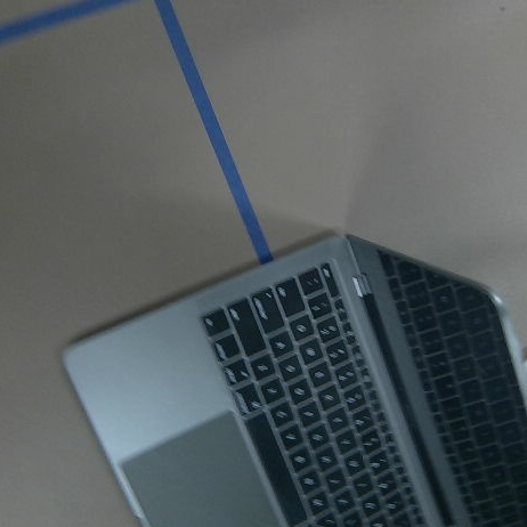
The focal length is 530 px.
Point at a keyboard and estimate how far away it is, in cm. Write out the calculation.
Location: (283, 341)
Edges: (253, 441), (377, 394)
Apparent size = √((377 − 253)² + (441 − 394)²) = 133 px
Actual size ≈ 10.1 cm
Depth = focal length × actual size / apparent size = 530 × 10.1 / 133 = 40.2 cm
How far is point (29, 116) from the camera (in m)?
0.34
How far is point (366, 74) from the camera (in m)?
0.39
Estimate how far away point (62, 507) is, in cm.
36.3
